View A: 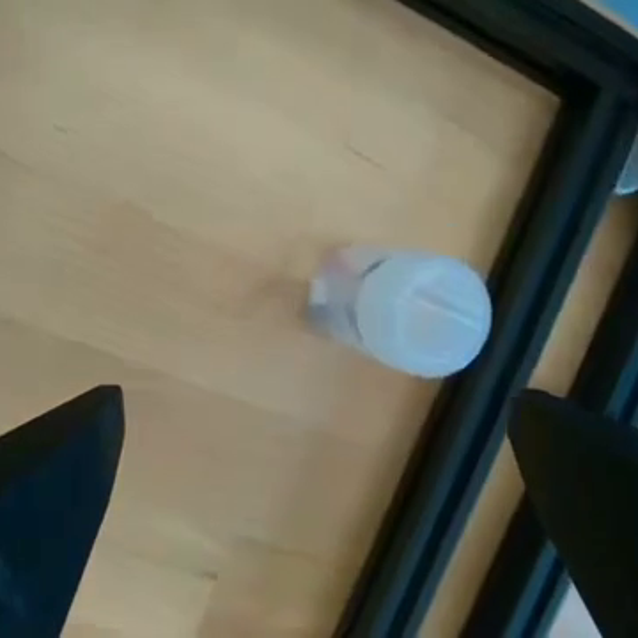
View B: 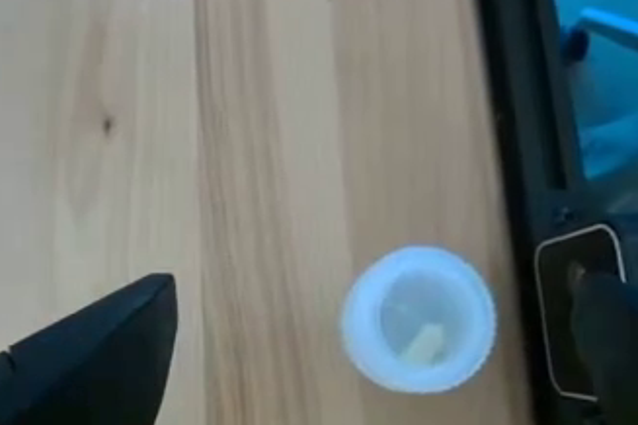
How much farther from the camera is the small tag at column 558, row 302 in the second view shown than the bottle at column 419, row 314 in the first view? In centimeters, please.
2.6 centimeters
